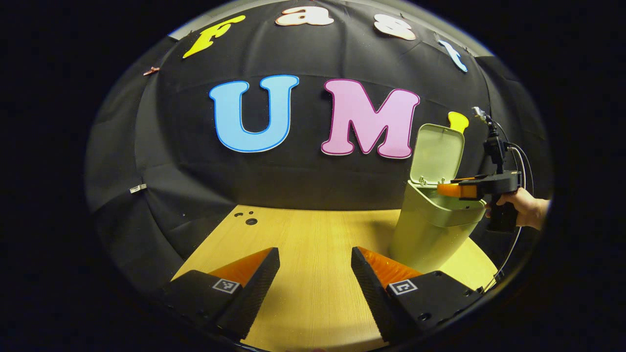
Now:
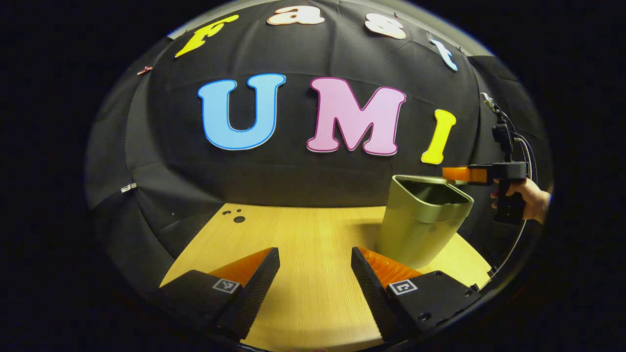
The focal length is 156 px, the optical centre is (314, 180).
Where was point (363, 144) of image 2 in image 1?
[378, 147]
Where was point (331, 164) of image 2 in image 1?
[345, 167]
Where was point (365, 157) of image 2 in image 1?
[379, 160]
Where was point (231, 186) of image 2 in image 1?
[243, 188]
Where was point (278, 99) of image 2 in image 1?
[292, 101]
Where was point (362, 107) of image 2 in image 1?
[376, 110]
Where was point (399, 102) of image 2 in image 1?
[413, 104]
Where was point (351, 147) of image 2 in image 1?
[366, 150]
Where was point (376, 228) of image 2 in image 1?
[390, 232]
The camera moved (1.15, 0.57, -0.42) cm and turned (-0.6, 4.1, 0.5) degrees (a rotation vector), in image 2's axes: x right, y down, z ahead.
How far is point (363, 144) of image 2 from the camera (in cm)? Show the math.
In image 1: (378, 147)
Lens distortion: too large to triangulate
Depth ≈ 54.1 cm
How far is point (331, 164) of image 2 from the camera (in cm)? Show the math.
In image 1: (345, 167)
Lens distortion: small
Without the rotation = (345, 167) rotated by (0.6, -4.1, -0.5) degrees = (333, 165)
Disparity in x = 333 − 331 = 2 px, too small to triangulate
Depth ≈ 57.6 cm
